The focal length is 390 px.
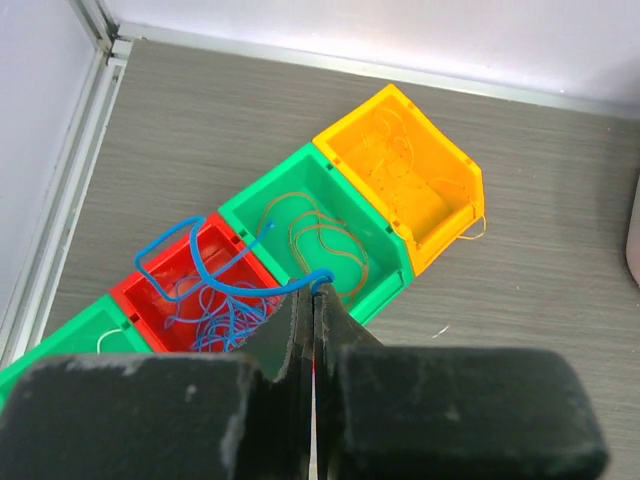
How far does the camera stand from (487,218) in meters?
0.490

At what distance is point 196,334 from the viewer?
1.322 ft

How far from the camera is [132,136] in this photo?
47.7 centimetres

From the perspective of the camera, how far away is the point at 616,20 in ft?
1.495

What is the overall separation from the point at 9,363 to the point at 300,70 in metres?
0.484

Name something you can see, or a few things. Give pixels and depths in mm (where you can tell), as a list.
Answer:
- blue cable [229, 289]
- red bin [134, 294]: 362 mm

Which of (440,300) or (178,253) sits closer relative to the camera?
(178,253)

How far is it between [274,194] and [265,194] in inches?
0.69

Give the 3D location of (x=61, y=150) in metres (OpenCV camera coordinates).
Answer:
(-0.326, -0.115, 0.488)

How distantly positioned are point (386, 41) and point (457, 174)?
0.223m

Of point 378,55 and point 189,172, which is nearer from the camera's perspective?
point 189,172

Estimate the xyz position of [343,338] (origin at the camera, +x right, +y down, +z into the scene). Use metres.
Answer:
(0.005, 0.022, 0.089)

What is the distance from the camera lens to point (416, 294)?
454 mm

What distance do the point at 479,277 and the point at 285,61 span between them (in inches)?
15.01

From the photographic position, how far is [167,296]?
39.6cm

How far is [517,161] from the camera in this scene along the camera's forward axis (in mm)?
518

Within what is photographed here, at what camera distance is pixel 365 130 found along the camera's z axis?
46.5cm
